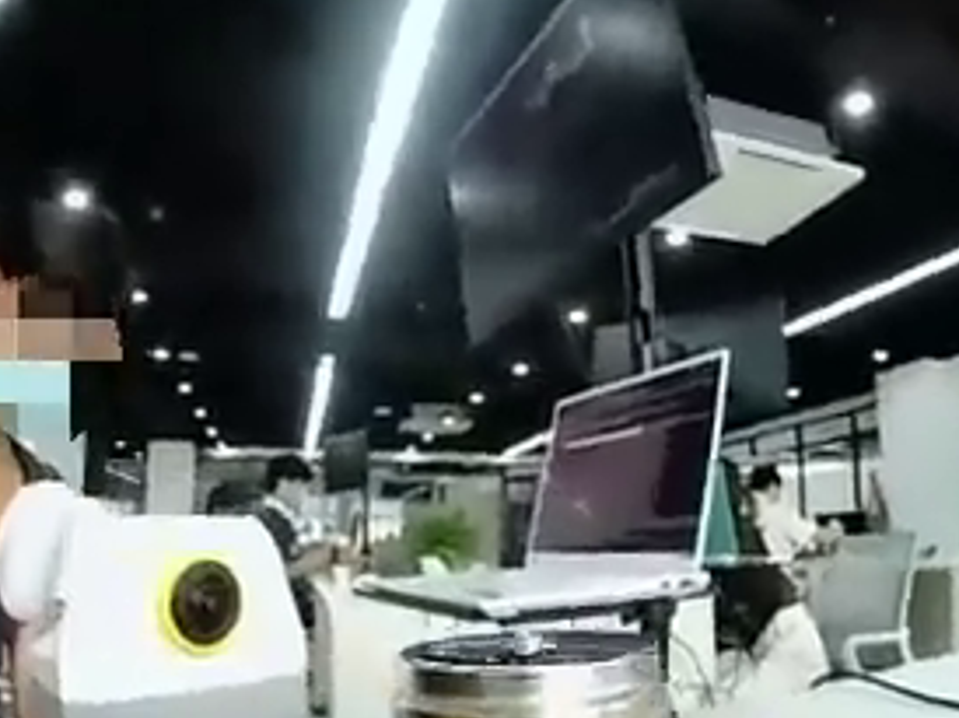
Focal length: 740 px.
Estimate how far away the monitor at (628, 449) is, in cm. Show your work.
True span: about 21.5 cm
Opposite edges: (618, 553), (635, 379)
Span in the image = sqrt((635 - 618)^2 + (553 - 379)^2) = 175 px
Depth = focal length * true span / span in the image = 740 * 21.5 / 175 = 90.9 cm
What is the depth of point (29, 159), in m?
3.275
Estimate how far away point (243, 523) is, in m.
0.184
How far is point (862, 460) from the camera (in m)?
5.652
